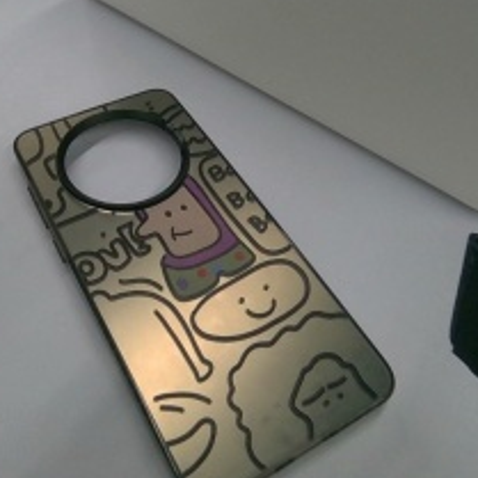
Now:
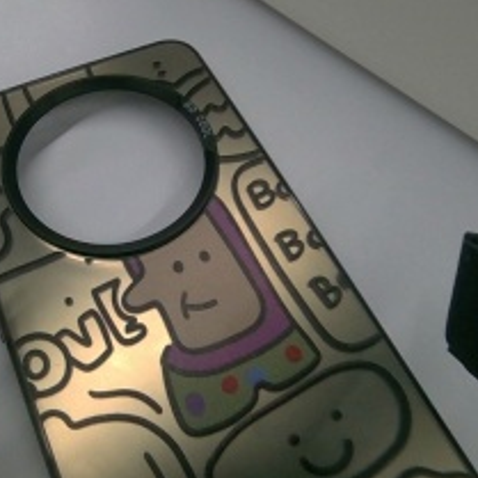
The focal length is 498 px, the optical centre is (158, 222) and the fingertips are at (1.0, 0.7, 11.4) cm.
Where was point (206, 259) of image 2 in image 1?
[185, 209]
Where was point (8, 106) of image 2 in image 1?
[55, 130]
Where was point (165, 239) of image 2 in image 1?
[159, 199]
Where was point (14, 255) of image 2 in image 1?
[67, 211]
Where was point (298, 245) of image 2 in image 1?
[240, 200]
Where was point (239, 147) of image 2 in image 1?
[201, 148]
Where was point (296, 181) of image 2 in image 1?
[240, 170]
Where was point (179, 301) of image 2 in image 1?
[169, 231]
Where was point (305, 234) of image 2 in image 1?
[244, 194]
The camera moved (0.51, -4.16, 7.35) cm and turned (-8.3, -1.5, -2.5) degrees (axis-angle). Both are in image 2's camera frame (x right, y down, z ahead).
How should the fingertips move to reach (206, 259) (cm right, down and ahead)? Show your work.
Same point in image 1: (185, 209)
Lens distortion: small
Without the rotation = (185, 209) rotated by (8.3, 1.5, 2.5) degrees = (201, 137)
Shift in y = 137 - 259 = -122 px
Pixels from centre = 137 - 222 = -85 px
Depth = (focal length * move down - pixels from centre * move ahead) / shift = (498 * (-4.16) - (-85) * 7.35) / (-122) = (-2071.68 - (-624.75)) / (-122) = -1446.93 / (-122) = 11.9 cm
Right of the camera = (x - centre x) * depth / focal length = (206 - 158) * 11.9 / 498 = 1.1 cm
Down from the camera = (y - centre y) * depth / focal length = (259 - 222) * 11.9 / 498 = 0.9 cm
From the fingertips = (right, down, depth) - fingertips = (1.1, 0.9, 11.9) - (1.0, 0.7, 11.4) = (0.1, 0.2, 0.5) cm
Is that point where the fingertips would close? yes
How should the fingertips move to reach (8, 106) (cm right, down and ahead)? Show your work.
Same point in image 1: (55, 130)
Lens distortion: small
Without the rotation = (55, 130) rotated by (8.3, 1.5, 2.5) degrees = (71, 49)
Shift in x = 71 - 8 = 63 px
Pixels from centre = 71 - 158 = -87 px
Depth = (focal length * move right - pixels from centre * move ahead) / shift = (498 * 0.51 - (-87) * 7.35) / 63 = (253.98 - (-639.45)) / 63 = 893.43 / 63 = 14.2 cm
Right of the camera = (x - centre x) * depth / focal length = (8 - 158) * 14.2 / 498 = -4.3 cm
Down from the camera = (y - centre y) * depth / focal length = (106 - 222) * 14.2 / 498 = -3.3 cm
From the fingertips = (right, down, depth) - fingertips = (-4.3, -3.3, 14.2) - (1.0, 0.7, 11.4) = (-5.3, -4.0, 2.8) cm
Is that point where the fingertips would close? no
